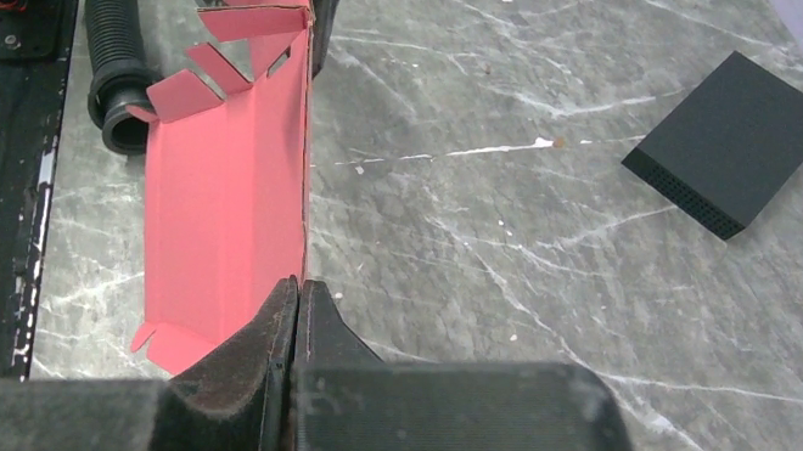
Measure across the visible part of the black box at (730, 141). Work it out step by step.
Real size: about 9.9 cm
Edge pixels: (683, 101), (781, 184)
Size in the image = sqrt((781 - 683)^2 + (184 - 101)^2) = 128 px
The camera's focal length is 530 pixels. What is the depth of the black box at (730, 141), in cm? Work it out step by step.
Depth = focal length * real size / size in the image = 530 * 9.9 / 128 = 41.0 cm
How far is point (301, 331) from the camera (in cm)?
10.3
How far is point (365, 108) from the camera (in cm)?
47.3
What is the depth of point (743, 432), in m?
0.36
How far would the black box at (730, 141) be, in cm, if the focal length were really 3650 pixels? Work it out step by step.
Depth = focal length * real size / size in the image = 3650 * 9.9 / 128 = 282.3 cm
